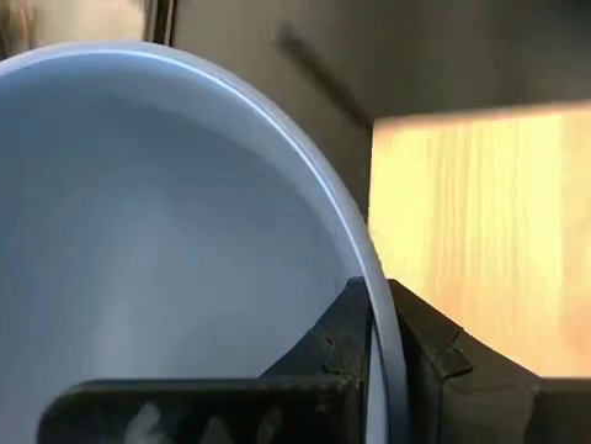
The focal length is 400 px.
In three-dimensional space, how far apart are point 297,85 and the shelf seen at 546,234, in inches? 10.3 inches
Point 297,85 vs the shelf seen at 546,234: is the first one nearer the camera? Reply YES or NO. NO
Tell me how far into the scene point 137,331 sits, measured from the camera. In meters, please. 0.147 meters
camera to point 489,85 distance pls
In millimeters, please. 296 millimeters
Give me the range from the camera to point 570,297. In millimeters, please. 216 millimeters
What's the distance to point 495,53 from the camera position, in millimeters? 297 millimeters
